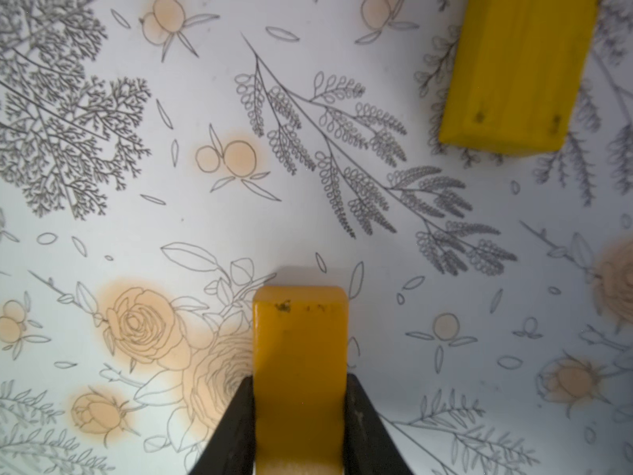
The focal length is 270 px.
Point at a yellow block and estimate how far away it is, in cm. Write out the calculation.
Location: (299, 315)
Opposite edges: (253, 380), (345, 380)
Apparent span = 345 - 253 = 92 px
True span ≈ 2.9 cm
Depth = focal length * true span / apparent span = 270 * 2.9 / 92 = 8.5 cm
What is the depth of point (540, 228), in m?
0.090
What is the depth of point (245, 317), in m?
0.098
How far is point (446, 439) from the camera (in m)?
0.100
